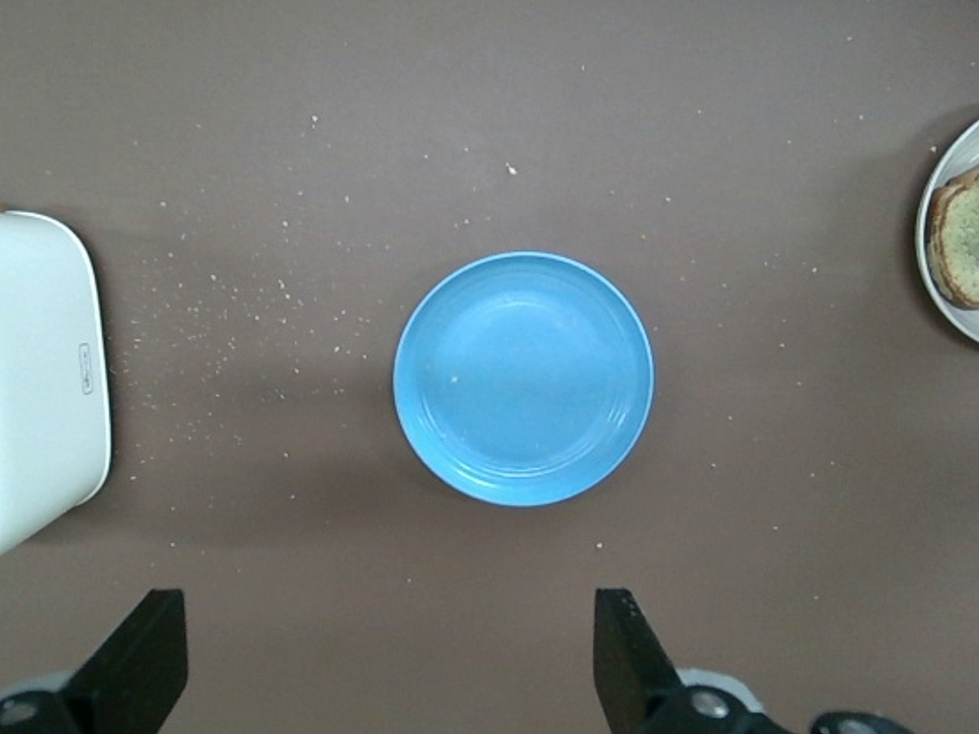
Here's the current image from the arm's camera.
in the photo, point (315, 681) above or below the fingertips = below
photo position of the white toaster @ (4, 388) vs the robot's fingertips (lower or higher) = higher
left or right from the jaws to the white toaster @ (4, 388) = left
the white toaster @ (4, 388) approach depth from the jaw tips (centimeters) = 24.7
